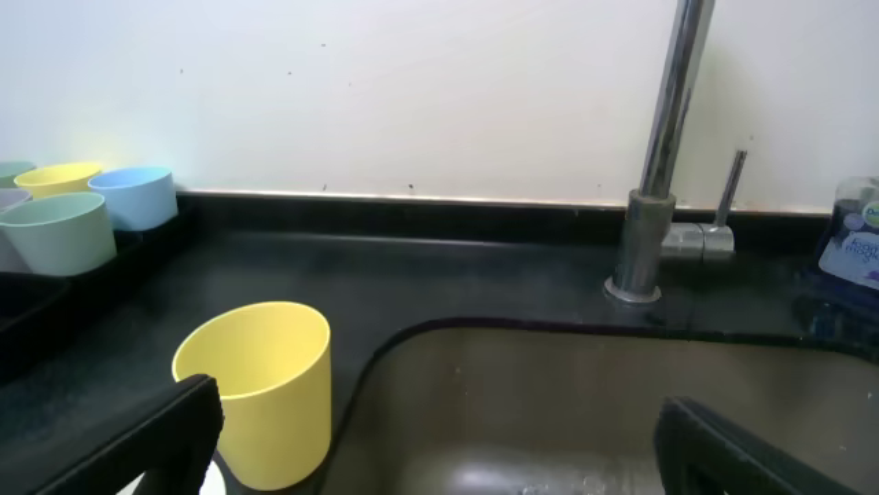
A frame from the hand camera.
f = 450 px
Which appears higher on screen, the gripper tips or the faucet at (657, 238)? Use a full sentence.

The faucet at (657, 238) is higher in the frame.

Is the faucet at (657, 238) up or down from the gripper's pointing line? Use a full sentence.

For pointing at the faucet at (657, 238), the required vertical shift in the end effector's frame is down.

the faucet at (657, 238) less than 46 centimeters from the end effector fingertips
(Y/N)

Y.

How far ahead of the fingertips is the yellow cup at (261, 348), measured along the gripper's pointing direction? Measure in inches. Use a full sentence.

The remaining forward travel before the fingers are even with the yellow cup at (261, 348) is 5.4 inches.

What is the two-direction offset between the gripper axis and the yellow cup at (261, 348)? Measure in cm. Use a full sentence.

In the end effector's frame, pointing the fingers straight at the yellow cup at (261, 348) calls for a shift of 10.8 centimeters left and 10.1 centimeters down.

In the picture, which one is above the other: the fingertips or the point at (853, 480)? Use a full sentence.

The fingertips appear above the point at (853, 480) in the picture.

